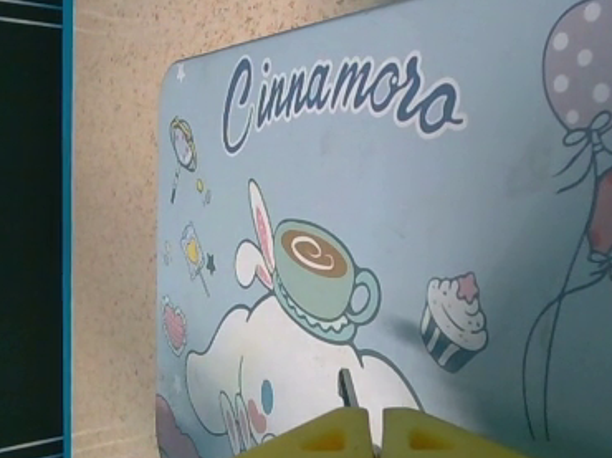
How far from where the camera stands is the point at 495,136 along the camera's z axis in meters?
0.085

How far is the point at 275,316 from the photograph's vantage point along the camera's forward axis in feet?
0.450

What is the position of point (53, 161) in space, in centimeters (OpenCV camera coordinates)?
(-25.5, -7.0, 68.3)

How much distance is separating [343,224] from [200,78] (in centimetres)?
6.7

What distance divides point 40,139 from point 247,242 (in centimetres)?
59.4

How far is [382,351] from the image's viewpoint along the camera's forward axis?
10.8 cm

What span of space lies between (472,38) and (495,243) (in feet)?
0.094

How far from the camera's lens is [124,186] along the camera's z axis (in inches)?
19.02

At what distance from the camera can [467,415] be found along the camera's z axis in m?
0.092

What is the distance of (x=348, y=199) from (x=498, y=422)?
45 millimetres

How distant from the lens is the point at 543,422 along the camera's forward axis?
0.081 metres

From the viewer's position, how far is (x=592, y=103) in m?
0.072

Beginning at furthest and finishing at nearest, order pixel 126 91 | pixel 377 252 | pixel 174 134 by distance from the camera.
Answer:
pixel 126 91
pixel 174 134
pixel 377 252

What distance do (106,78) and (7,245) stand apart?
0.246 meters

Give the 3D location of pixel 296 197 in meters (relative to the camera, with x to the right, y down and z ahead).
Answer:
(-0.002, -0.006, 0.127)

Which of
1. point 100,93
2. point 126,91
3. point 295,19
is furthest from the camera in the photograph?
point 100,93

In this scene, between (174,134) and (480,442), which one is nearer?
(480,442)

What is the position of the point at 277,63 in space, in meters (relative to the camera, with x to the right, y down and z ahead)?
(-0.006, -0.033, 0.131)

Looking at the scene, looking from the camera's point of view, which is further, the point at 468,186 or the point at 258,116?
the point at 258,116

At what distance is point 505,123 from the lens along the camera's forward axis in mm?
83

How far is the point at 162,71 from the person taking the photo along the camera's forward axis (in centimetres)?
41.5

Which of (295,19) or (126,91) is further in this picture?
(126,91)

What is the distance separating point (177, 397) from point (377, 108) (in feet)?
0.375
